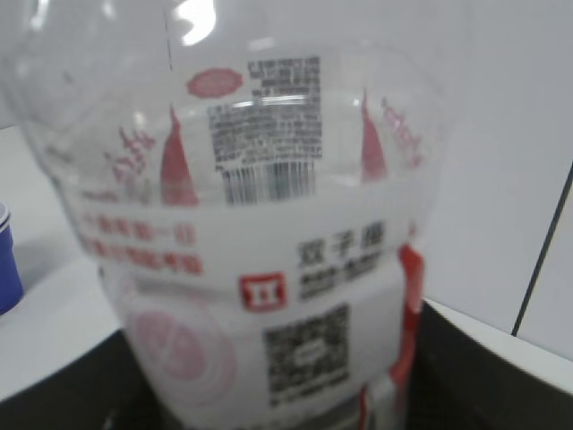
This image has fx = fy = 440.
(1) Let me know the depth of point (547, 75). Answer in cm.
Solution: Estimated at 27.6 cm.
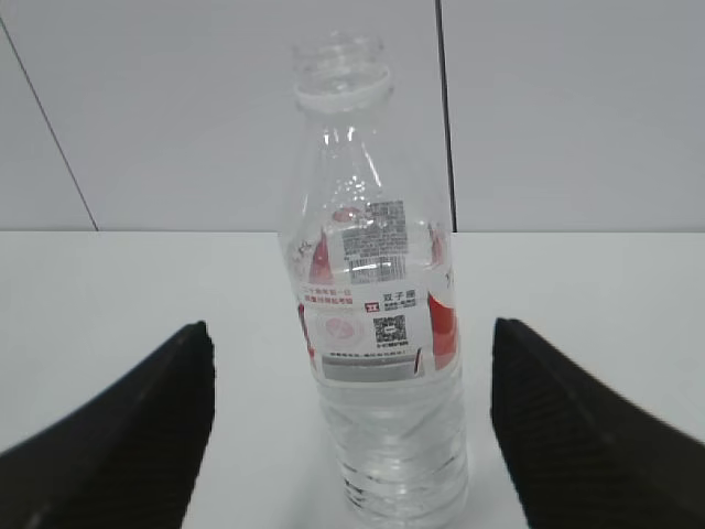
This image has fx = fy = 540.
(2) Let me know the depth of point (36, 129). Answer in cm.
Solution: Estimated at 56.4 cm.
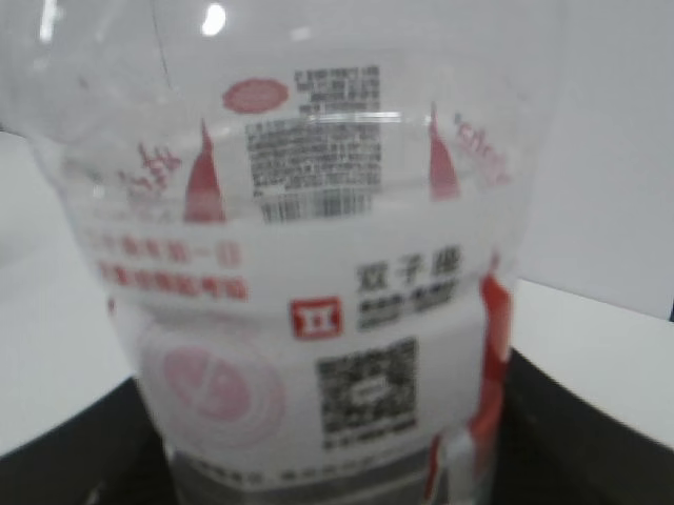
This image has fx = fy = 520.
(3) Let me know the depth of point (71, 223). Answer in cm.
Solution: Estimated at 40.2 cm.
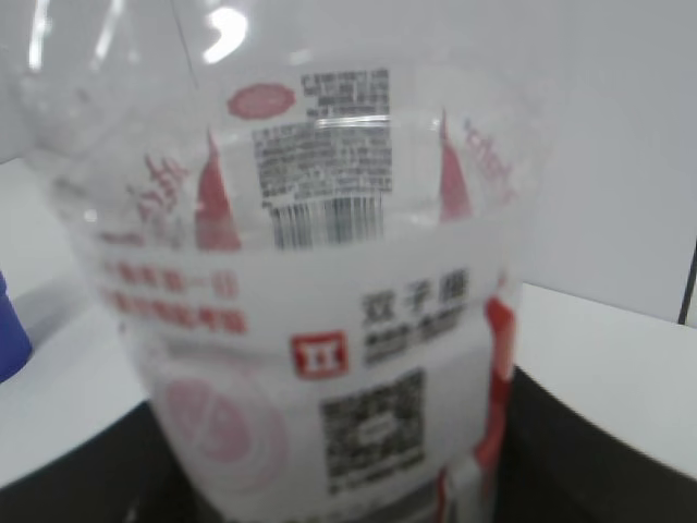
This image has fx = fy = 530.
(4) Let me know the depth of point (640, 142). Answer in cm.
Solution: Estimated at 28.5 cm.
